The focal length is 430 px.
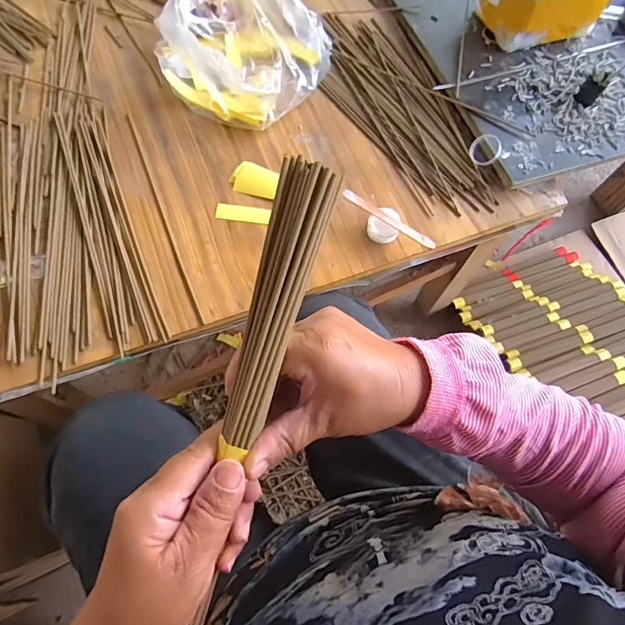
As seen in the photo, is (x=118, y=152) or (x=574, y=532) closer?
(x=574, y=532)

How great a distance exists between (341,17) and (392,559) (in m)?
0.711

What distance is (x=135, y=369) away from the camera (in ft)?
2.816

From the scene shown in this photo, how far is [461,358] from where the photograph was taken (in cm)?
27.2

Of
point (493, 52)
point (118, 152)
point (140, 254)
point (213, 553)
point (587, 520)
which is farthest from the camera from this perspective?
point (493, 52)

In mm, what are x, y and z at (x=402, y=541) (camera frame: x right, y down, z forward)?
(57, 144, 276)

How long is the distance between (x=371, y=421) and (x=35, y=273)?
41.3 centimetres

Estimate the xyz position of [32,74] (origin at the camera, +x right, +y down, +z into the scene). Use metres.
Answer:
(-0.380, -0.324, 0.569)

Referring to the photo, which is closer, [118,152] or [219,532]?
[219,532]

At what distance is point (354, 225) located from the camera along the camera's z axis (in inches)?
20.11

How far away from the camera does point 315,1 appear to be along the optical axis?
2.164 ft

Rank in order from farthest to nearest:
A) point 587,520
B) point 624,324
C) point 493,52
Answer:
point 624,324 → point 493,52 → point 587,520

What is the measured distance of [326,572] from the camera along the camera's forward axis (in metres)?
0.275

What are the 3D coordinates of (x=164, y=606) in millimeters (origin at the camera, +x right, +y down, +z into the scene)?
(-67, 133, 201)

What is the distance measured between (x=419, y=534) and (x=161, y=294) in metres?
0.341

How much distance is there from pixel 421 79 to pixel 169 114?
353mm

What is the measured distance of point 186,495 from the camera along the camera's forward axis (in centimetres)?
22.1

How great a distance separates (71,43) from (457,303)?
0.787 m

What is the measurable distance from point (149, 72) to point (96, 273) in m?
0.314

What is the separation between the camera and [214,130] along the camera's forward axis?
1.809ft

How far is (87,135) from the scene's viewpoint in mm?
532

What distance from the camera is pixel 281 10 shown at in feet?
1.895
